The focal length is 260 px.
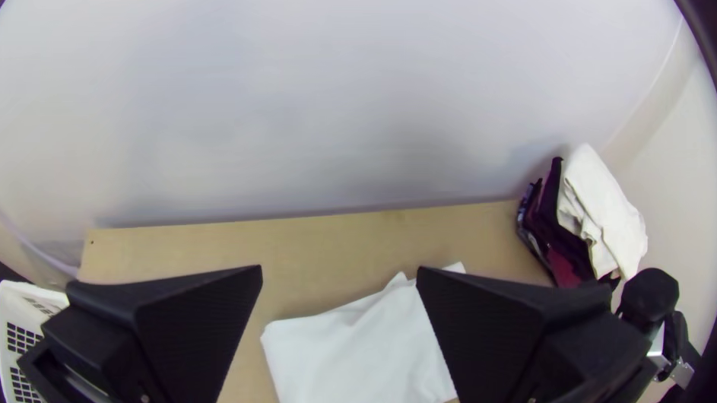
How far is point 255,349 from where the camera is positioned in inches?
11.67

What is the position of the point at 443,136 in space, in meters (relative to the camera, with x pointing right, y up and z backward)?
(0.149, 0.113, -0.430)

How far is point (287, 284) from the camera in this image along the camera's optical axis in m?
0.360

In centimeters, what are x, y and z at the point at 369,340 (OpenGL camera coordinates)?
(1.8, -19.9, -34.0)

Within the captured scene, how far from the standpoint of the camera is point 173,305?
4.8cm

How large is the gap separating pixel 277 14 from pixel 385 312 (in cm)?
40.9

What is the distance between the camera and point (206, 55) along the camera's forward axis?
0.702 feet

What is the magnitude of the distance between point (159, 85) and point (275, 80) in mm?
143

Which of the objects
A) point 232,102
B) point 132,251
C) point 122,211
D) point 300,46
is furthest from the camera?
point 122,211

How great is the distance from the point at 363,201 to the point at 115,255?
49.5 centimetres

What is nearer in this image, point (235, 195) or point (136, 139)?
point (136, 139)

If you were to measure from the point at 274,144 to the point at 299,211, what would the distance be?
0.594 ft

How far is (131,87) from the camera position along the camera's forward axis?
0.646 feet

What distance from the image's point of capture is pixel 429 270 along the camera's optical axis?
0.098m

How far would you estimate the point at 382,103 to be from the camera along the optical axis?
0.342m

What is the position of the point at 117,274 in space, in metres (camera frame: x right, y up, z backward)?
(-0.392, -0.120, -0.280)

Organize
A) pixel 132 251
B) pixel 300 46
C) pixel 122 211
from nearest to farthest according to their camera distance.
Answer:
pixel 300 46 < pixel 132 251 < pixel 122 211

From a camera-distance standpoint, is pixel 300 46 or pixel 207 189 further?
pixel 207 189

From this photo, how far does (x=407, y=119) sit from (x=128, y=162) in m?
0.437

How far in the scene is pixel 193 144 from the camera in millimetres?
306

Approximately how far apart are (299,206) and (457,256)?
31.2 centimetres

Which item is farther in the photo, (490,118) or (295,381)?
(490,118)

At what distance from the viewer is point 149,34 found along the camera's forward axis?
161 mm
